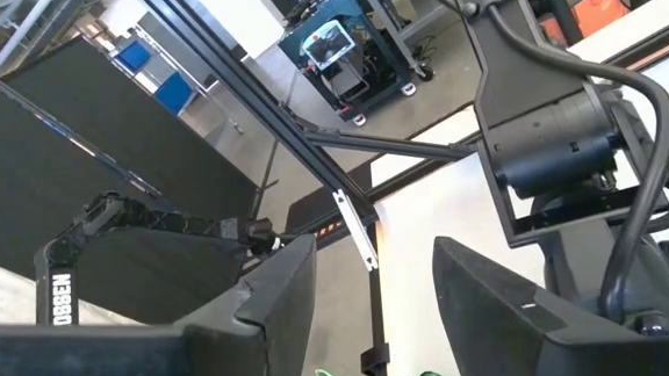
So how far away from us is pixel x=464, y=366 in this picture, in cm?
Approximately 8.5 centimetres.

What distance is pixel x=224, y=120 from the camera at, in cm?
Close to 388.1 centimetres.

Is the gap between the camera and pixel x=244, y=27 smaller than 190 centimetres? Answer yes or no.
No.

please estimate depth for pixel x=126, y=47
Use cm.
342.5 centimetres, roughly.

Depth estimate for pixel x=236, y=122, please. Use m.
Close to 4.015 metres.

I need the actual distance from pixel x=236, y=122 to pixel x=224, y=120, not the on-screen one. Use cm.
Estimated: 15.8 centimetres.

